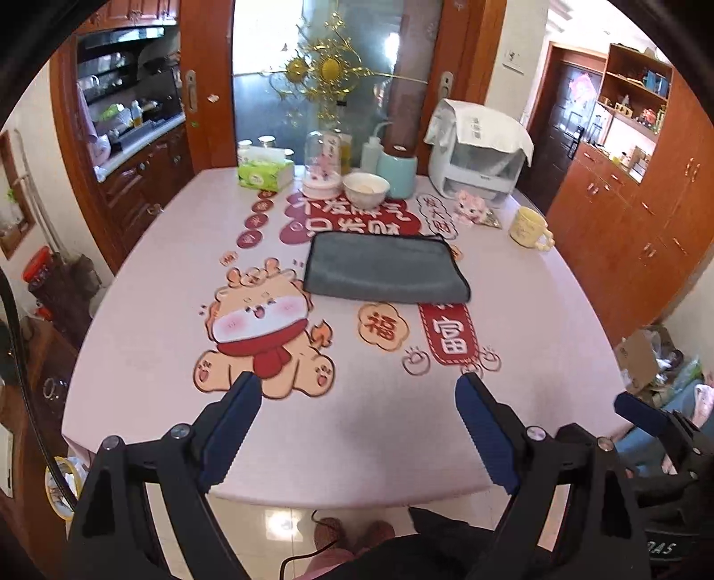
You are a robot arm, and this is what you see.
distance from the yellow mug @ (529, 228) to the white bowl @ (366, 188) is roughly 0.44 m
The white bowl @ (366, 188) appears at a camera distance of 0.65 m.
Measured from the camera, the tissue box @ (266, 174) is 0.63 m away.
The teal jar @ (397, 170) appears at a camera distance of 0.63 m.
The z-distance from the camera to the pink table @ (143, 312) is 0.39 m.
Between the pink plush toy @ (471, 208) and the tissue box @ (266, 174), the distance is 0.53 m.
